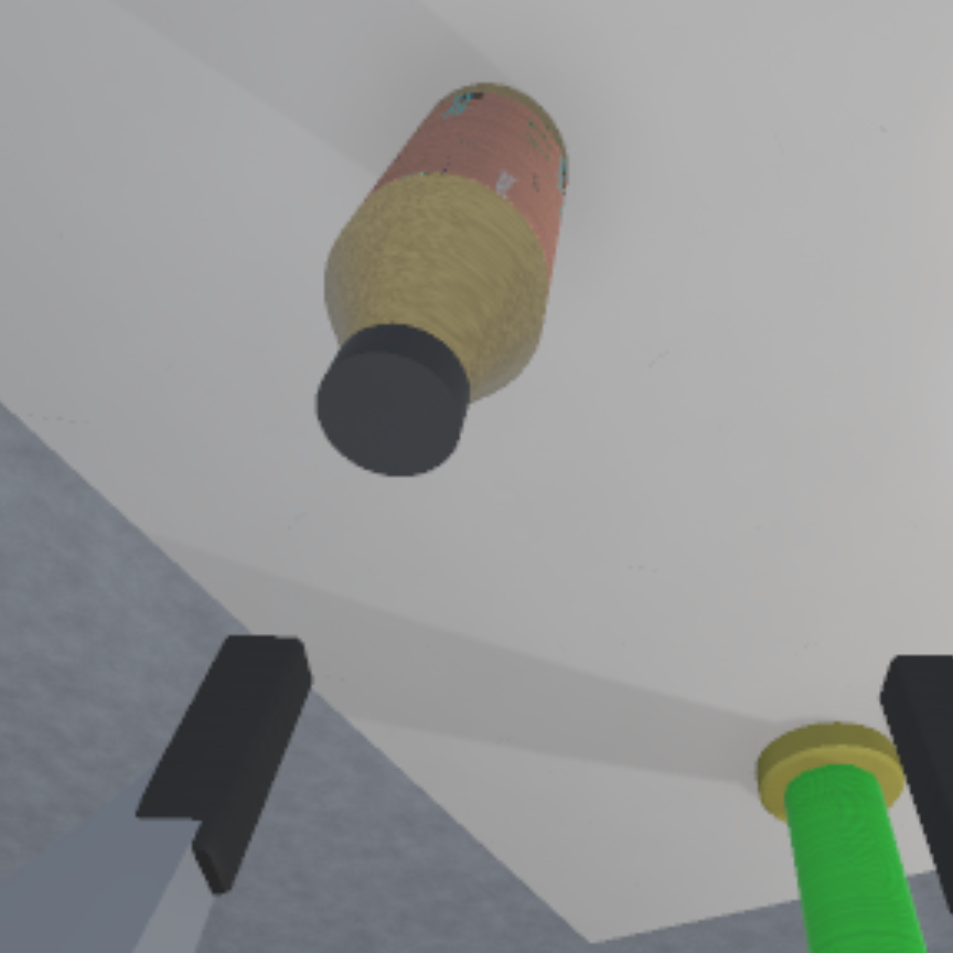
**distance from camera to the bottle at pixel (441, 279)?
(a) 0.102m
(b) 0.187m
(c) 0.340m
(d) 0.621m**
b

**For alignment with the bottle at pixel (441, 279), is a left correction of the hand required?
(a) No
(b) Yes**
b

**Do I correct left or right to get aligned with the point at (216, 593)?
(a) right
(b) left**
b

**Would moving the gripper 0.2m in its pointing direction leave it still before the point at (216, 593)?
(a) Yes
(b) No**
a

